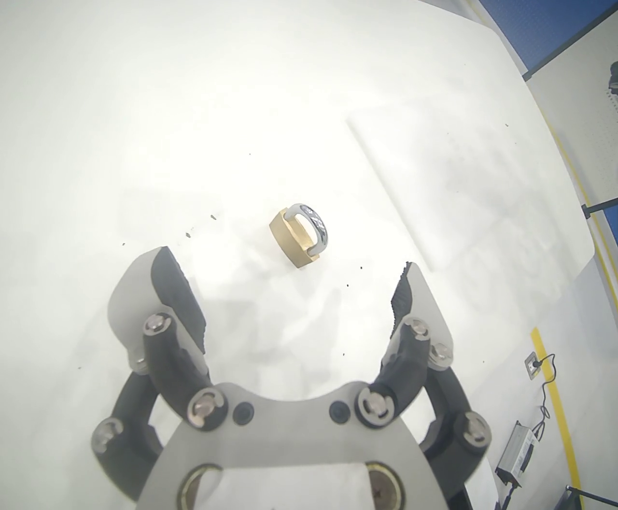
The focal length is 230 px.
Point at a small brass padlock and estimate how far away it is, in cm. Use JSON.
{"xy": [300, 235], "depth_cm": 16.8}
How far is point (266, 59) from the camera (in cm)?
22.9
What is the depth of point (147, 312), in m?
0.08
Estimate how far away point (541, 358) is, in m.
1.24
